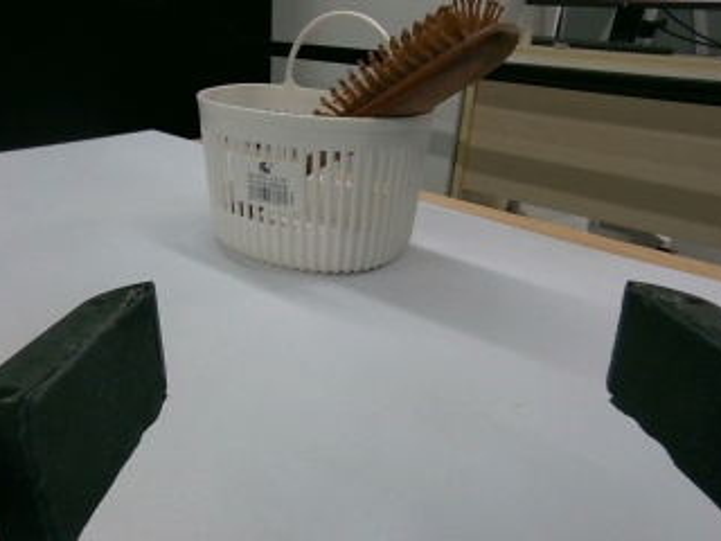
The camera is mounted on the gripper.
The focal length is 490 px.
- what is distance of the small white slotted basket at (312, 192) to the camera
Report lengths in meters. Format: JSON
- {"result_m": 0.290}
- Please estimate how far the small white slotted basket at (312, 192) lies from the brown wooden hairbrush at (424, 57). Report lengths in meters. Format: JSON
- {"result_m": 0.097}
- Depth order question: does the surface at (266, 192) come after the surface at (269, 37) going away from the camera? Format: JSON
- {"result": false}
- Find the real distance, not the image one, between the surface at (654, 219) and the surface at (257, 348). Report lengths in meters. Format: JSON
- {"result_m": 1.345}
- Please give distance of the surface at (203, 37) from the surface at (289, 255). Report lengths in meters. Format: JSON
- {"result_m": 1.373}
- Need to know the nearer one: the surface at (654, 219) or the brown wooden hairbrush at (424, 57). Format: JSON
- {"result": "brown wooden hairbrush at (424, 57)"}
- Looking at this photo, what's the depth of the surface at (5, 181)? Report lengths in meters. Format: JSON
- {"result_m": 0.447}
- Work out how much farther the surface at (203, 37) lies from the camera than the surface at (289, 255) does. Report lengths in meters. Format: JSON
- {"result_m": 1.116}
